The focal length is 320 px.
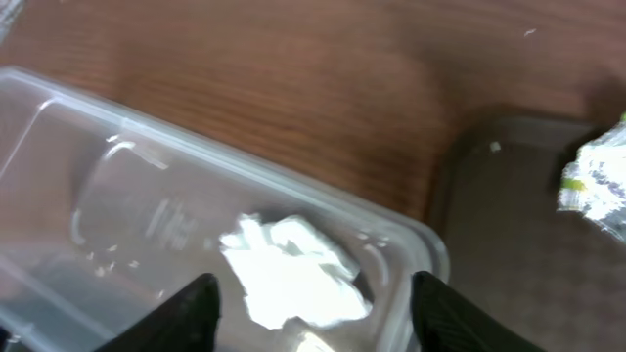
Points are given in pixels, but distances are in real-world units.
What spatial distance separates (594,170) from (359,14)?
0.214 meters

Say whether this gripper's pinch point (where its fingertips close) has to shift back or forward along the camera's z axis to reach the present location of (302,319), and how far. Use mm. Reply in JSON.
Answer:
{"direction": "forward", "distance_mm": 116}

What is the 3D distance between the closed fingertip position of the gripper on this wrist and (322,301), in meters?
0.125

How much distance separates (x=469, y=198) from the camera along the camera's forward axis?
0.225 m

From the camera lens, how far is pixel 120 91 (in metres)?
0.319

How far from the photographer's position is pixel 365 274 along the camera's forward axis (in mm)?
225

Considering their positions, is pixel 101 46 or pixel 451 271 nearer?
pixel 451 271

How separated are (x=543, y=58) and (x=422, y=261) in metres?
0.181

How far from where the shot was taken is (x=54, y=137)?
0.315m

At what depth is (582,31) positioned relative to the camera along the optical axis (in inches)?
9.41

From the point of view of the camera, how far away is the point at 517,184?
221mm

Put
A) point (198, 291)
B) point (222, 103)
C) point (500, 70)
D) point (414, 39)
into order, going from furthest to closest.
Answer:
point (222, 103)
point (414, 39)
point (500, 70)
point (198, 291)

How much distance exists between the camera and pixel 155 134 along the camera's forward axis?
0.287m

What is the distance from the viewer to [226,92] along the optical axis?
291 mm

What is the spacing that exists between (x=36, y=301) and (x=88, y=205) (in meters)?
0.090

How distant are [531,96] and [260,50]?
229 millimetres

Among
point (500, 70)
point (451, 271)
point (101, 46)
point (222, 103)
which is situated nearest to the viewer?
point (451, 271)

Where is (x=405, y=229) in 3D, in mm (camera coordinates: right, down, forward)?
(64, 37, 227)

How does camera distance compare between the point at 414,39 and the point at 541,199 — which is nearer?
the point at 541,199

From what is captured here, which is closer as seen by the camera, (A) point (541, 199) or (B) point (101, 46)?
(A) point (541, 199)

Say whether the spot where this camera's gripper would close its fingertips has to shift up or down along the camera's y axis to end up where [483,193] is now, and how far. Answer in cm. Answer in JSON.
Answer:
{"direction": "up", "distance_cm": 2.2}

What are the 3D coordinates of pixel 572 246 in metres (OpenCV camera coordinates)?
(0.167, 0.046, 0.204)

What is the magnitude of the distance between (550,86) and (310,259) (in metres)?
0.217

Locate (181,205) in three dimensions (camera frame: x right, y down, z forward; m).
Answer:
(-0.114, 0.025, 0.269)

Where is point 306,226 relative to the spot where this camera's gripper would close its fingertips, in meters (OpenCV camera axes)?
(-0.005, 0.001, 0.131)

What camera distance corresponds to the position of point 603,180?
19.0 centimetres

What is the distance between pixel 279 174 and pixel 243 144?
0.147ft
